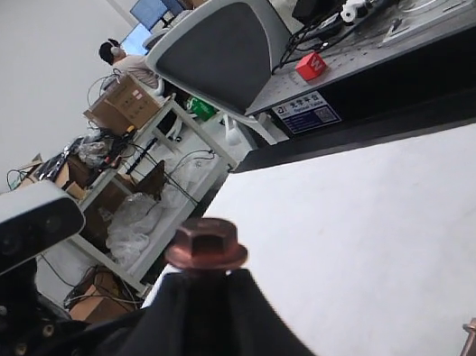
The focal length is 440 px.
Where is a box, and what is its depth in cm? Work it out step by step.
Pixel: (126, 104)
Endpoints: (106, 126), (143, 89)
Size in pixels = √((143 − 106)² + (126 − 89)²) = 52 px
Real size ≈ 26.3 cm
Depth = focal length × real size ÷ size in pixels = 440 × 26.3 ÷ 52 = 222.5 cm
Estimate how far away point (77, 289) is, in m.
2.160
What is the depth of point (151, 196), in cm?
229.8
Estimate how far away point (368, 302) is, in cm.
38.3
